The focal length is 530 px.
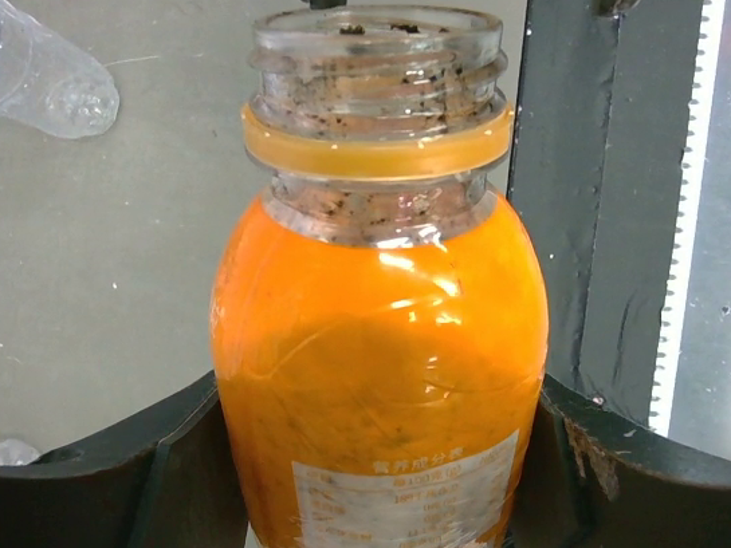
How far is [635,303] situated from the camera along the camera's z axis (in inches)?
14.10

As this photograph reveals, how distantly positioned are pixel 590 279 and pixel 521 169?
9.1cm

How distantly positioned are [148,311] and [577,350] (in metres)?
0.317

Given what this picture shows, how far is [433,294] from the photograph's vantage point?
0.237ft

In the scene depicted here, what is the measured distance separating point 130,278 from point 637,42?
1.315 feet

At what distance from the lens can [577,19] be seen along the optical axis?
0.361m

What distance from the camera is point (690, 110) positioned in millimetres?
353

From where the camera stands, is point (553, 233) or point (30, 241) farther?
point (30, 241)

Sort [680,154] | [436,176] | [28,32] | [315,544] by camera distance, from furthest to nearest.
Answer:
[680,154]
[28,32]
[315,544]
[436,176]

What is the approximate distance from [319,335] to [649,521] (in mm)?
48

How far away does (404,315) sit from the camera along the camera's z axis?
0.234 ft

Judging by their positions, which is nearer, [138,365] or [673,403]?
[673,403]

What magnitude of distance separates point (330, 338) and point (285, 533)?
0.047 metres

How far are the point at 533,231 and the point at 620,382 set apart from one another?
0.122m

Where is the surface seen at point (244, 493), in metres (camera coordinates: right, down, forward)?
(-0.025, 0.045, 0.105)

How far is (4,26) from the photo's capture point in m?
0.283

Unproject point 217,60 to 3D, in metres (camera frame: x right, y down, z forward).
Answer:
(-0.108, -0.157, 0.391)

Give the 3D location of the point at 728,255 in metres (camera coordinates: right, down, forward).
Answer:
(0.250, -0.013, 0.352)

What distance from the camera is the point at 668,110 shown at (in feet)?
1.163

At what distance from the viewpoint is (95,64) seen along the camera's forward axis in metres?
0.381

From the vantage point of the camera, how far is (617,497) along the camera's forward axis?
0.070m

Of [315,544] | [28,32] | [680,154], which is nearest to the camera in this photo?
[315,544]

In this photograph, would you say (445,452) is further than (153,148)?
No
